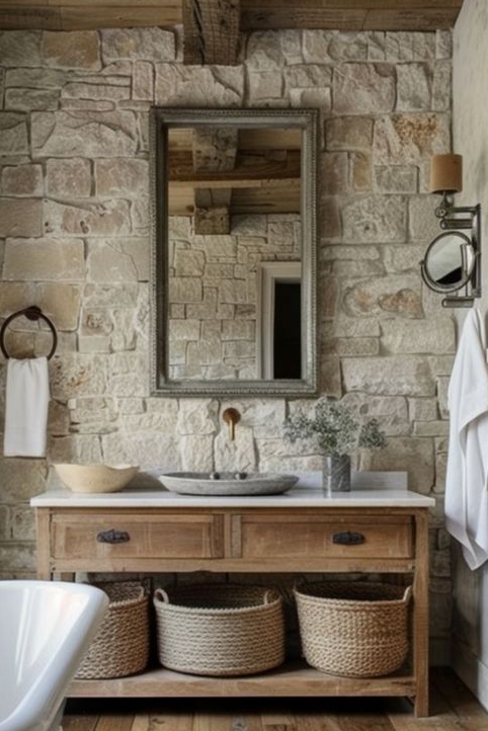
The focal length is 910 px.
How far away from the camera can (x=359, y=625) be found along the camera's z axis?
11.0 feet

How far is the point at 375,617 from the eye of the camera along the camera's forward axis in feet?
11.0

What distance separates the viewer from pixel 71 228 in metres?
4.00

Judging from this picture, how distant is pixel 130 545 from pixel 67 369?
3.07 feet

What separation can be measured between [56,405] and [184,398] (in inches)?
22.0

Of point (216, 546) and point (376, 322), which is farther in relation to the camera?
point (376, 322)

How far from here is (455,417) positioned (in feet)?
11.9

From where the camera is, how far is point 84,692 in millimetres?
3305

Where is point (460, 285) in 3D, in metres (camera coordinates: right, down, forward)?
(0.87, -0.32, 3.71)

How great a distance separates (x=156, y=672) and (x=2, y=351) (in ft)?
4.95

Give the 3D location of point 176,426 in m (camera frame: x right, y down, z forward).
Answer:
(-0.29, 0.27, 3.96)

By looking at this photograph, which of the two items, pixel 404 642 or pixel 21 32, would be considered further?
pixel 21 32

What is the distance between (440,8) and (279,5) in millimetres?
685

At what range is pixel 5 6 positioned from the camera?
388 centimetres

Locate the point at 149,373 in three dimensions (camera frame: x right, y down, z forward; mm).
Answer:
(-410, 34, 3958)

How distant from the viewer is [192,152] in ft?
13.2

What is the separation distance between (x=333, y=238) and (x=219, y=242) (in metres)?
0.51

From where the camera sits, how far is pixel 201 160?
402cm

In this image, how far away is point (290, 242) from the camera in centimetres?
398

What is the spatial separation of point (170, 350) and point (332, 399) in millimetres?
738
